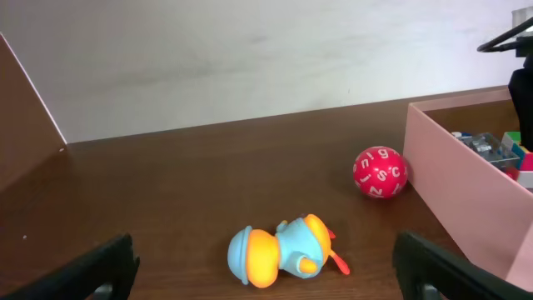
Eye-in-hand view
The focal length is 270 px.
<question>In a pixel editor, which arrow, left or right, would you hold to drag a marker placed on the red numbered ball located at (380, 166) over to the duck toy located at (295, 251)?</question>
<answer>left</answer>
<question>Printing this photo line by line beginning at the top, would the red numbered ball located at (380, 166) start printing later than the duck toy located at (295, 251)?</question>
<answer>no</answer>
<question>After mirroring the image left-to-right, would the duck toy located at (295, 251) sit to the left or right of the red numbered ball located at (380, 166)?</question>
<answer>right</answer>
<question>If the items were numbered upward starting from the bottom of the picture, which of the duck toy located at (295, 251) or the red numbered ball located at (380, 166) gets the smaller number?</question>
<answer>the duck toy</answer>
